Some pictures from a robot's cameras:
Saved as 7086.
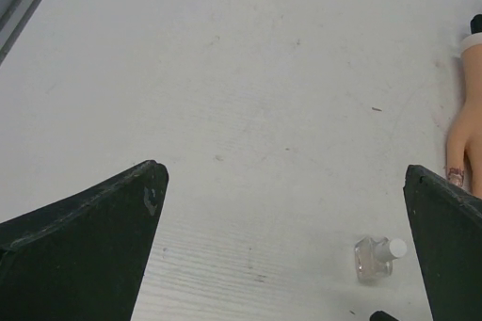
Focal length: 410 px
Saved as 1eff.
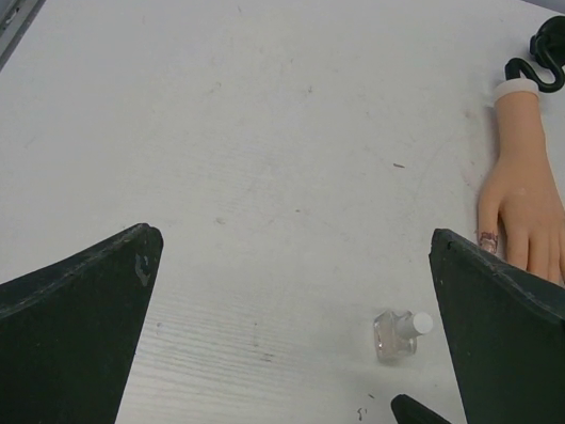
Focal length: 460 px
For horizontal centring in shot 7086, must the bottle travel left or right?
Left.
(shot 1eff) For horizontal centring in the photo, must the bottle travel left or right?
Left.
